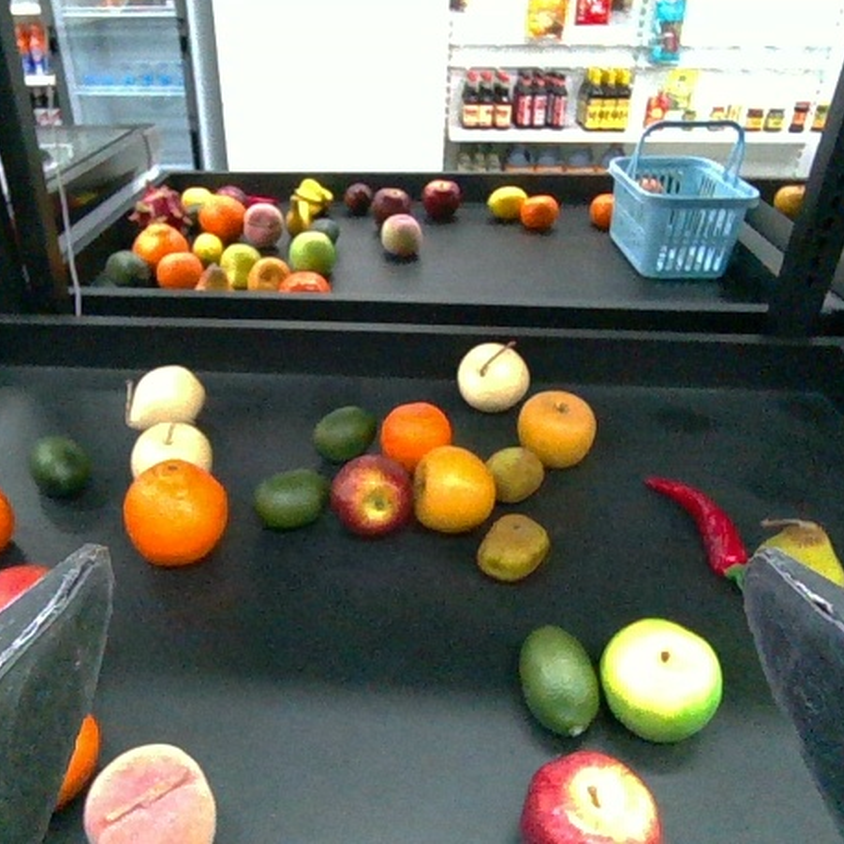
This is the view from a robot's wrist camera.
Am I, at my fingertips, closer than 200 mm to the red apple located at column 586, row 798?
nope

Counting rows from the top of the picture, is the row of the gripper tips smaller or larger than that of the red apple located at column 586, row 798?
smaller

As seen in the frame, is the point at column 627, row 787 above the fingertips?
nope

